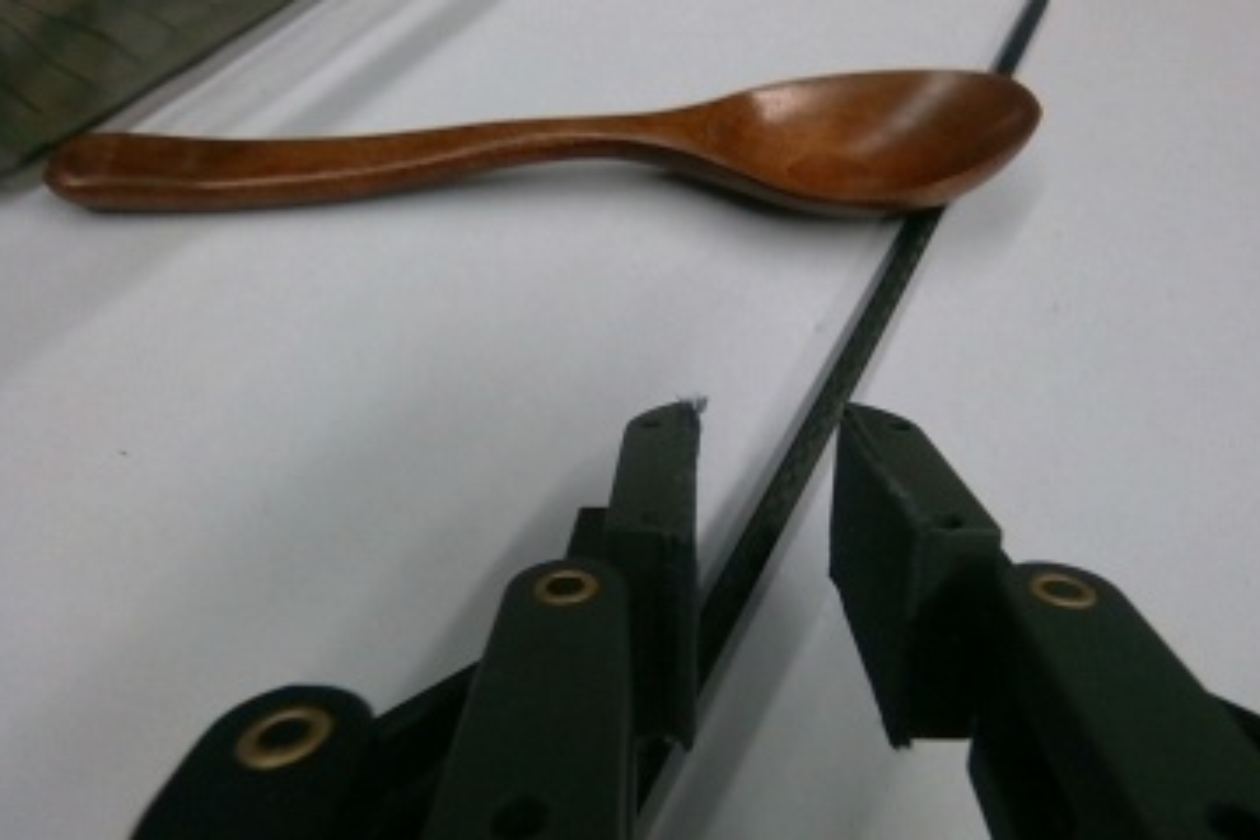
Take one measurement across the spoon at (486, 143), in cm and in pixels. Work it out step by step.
True span ≈ 17.9 cm
Opposite edges: (71, 143), (1027, 143)
Span in pixels = 1027 − 71 = 956 px
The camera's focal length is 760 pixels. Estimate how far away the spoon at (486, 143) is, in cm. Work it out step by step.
Distance = focal length × true span ÷ span in pixels = 760 × 17.9 ÷ 956 = 14.2 cm
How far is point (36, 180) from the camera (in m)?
0.141
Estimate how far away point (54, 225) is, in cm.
13.8
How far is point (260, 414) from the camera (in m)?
0.125
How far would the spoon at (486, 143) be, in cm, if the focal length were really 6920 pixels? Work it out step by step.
Distance = focal length × true span ÷ span in pixels = 6920 × 17.9 ÷ 956 = 129.6 cm
